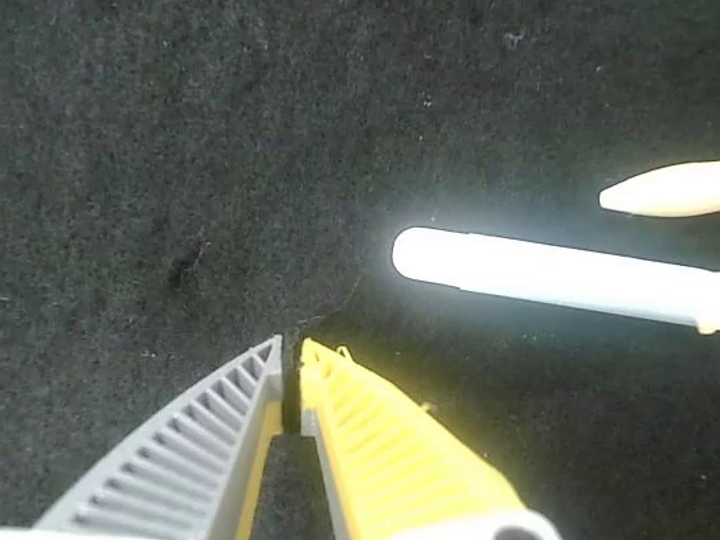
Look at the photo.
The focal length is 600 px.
1. From this vantage point, how far off is the surface at (106, 184)? [cm] Format: JSON
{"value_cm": 14.8}
2. Distance of the surface at (85, 65) from the lens? [cm] Format: JSON
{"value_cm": 14.8}
3. Please report the distance between the lens and the surface at (561, 315). [cm] Format: JSON
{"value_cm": 14.3}
